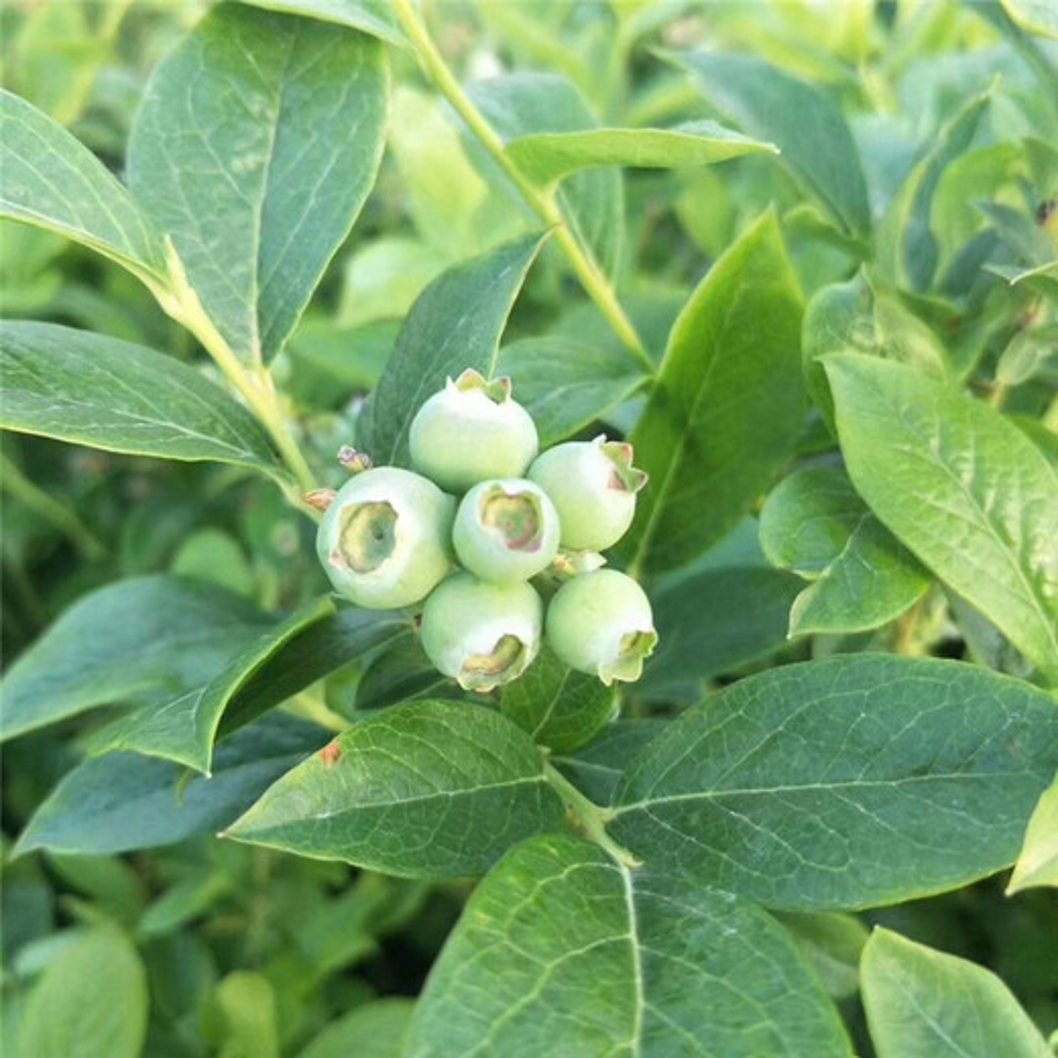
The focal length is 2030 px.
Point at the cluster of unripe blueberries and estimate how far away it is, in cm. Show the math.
Position in the image: (493, 542)
Edge pixels: (355, 460), (656, 635)
Size in the image = √((656 - 355)² + (635 - 460)²) = 348 px
Real size ≈ 2.9 cm
Distance from the camera = focal length · real size / size in the image = 2030 · 2.9 / 348 = 16.9 cm
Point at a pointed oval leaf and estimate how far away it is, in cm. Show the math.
Position in the image: (721, 401)
Edge pixels: (668, 568), (774, 218)
Size in the image = √((774 - 668)² + (568 - 218)²) = 366 px
Real size ≈ 3.8 cm
Distance from the camera = focal length · real size / size in the image = 2030 · 3.8 / 366 = 21.1 cm
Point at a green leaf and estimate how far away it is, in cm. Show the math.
Position in the image: (617, 967)
Edge pixels: (442, 955), (825, 995)
Size in the image = √((825 - 442)² + (995 - 955)²) = 385 px
Real size ≈ 2.9 cm
Distance from the camera = focal length · real size / size in the image = 2030 · 2.9 / 385 = 15.3 cm
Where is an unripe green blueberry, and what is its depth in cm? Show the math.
Position in the image: (387, 538)
Edge pixels: (353, 601), (418, 475)
Size in the image = √((418 - 353)² + (601 - 475)²) = 142 px
Real size ≈ 1.2 cm
Distance from the camera = focal length · real size / size in the image = 2030 · 1.2 / 142 = 17.2 cm
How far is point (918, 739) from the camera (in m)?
0.165
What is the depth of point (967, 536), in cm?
18.2
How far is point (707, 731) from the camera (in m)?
0.177
